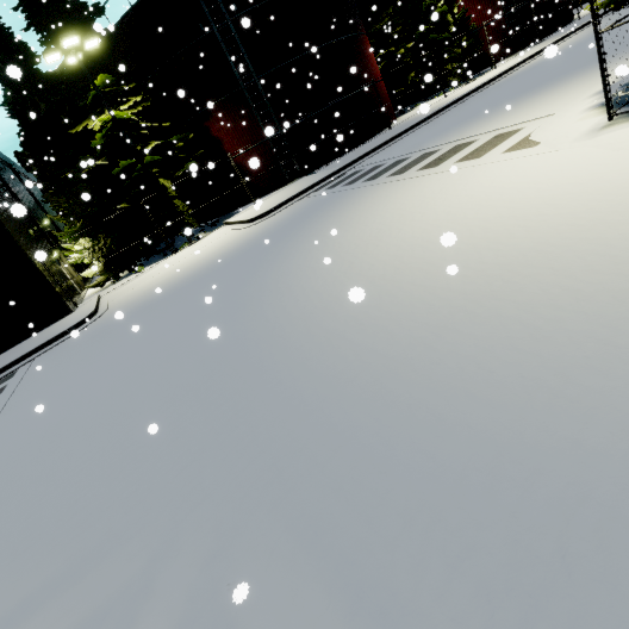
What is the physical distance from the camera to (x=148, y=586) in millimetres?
3026

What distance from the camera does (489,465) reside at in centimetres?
266

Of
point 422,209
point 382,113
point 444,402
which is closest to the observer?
point 444,402

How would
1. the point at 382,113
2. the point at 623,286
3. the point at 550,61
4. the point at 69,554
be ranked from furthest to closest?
1. the point at 382,113
2. the point at 550,61
3. the point at 69,554
4. the point at 623,286

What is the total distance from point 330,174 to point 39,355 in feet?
45.7

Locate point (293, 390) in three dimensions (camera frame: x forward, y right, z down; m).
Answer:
(4.41, -0.25, 0.86)

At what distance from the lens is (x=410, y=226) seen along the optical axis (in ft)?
24.0

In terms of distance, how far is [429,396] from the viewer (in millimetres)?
3426

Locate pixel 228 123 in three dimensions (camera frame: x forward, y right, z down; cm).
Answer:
(2213, -521, -1150)

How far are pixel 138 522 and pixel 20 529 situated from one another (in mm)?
2015

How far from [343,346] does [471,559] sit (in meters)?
2.74

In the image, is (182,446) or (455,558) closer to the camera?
(455,558)

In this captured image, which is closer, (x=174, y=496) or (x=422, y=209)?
(x=174, y=496)

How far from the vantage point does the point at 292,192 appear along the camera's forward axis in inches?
709

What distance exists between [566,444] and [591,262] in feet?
7.64

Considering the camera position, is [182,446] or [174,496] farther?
[182,446]

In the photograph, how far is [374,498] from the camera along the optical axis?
2816mm

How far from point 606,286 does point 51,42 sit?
26.3 metres

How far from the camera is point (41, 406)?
5.55m

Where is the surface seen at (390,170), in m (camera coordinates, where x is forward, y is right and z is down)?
(13.07, 2.60, -4.99)

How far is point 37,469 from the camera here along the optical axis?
222 inches

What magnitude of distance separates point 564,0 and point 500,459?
4301cm

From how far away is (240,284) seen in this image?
9.33m
